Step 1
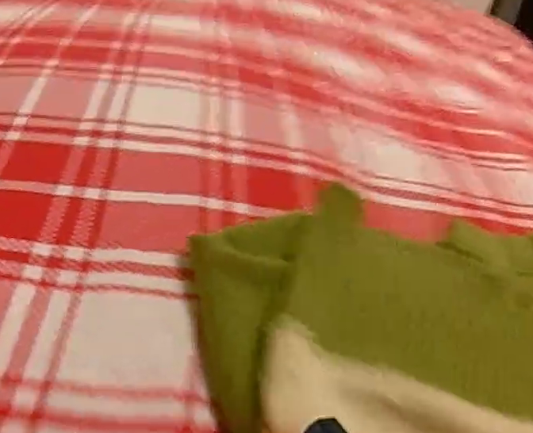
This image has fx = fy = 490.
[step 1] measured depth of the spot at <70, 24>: 37 cm
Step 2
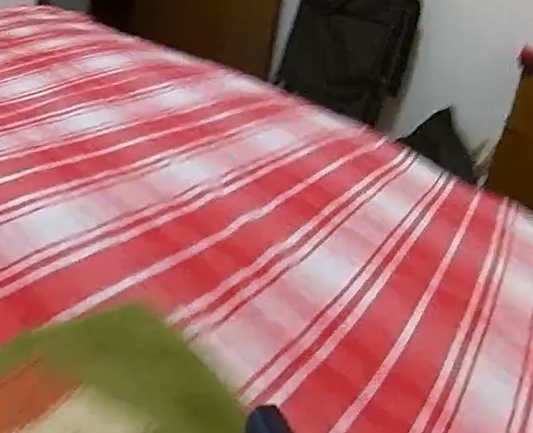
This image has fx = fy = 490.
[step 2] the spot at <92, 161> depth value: 45 cm
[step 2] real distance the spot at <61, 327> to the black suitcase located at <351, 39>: 198 cm
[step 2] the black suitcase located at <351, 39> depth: 199 cm
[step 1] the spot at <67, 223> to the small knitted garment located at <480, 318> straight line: 20 cm
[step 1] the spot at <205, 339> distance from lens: 17 cm
